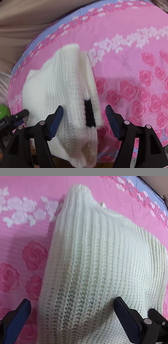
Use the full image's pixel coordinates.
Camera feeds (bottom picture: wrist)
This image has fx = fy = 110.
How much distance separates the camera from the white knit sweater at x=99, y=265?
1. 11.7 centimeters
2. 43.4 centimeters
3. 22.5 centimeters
1. 11.7 centimeters
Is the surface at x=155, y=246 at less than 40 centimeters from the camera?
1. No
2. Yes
2. Yes
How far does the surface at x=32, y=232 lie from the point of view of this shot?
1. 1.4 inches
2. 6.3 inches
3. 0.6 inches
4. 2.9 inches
2. 6.3 inches
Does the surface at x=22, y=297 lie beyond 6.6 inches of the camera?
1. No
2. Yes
1. No
